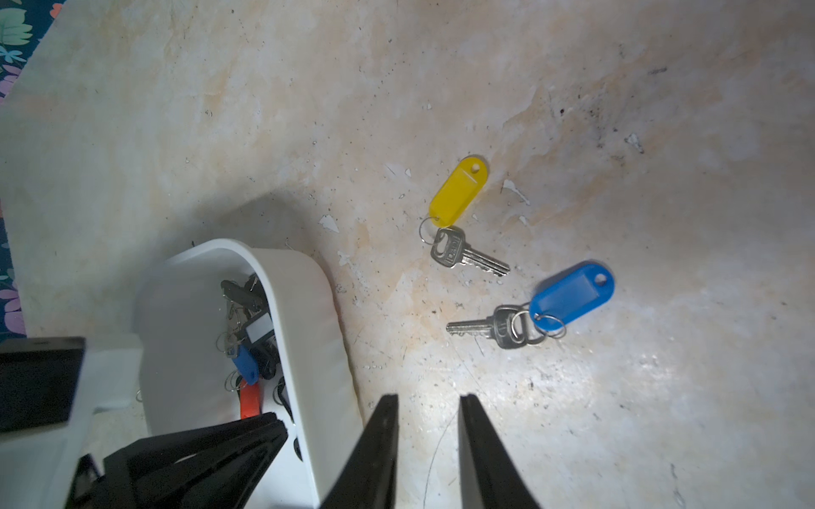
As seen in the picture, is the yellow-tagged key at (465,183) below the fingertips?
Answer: no
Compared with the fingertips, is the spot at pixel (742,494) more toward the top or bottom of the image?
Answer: bottom
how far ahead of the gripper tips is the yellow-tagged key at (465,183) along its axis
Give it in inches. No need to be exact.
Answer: 5 inches
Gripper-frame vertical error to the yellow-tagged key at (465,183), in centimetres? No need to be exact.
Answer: up by 4 centimetres
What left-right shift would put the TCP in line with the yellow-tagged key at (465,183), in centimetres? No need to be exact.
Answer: right by 3 centimetres
